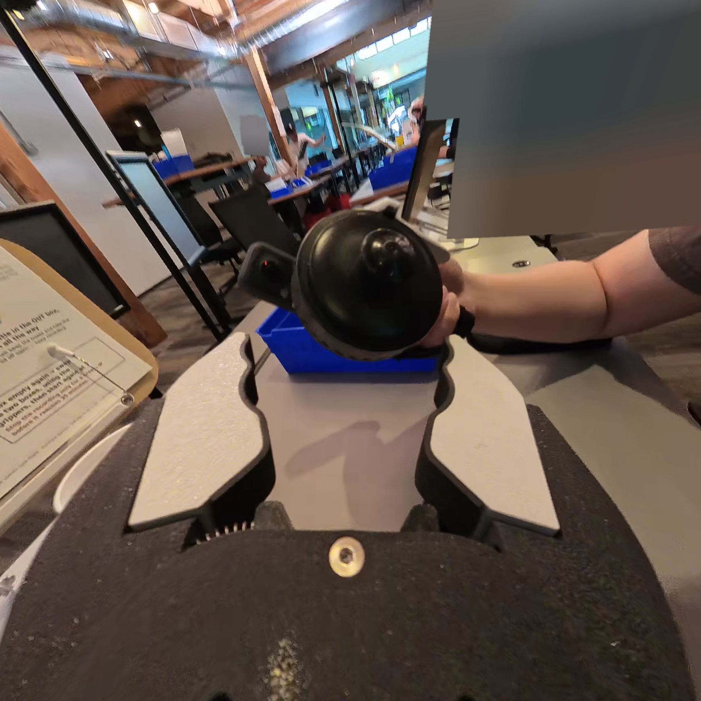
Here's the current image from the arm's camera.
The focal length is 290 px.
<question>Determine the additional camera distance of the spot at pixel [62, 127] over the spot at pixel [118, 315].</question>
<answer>Roughly 312.3 cm.</answer>
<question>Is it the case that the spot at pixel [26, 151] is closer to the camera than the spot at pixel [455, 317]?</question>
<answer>nope</answer>
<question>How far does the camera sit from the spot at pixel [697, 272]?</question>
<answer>It's roughly 26.0 cm from the lens.</answer>
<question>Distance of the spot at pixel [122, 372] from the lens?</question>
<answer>It's roughly 36.0 cm from the lens.</answer>
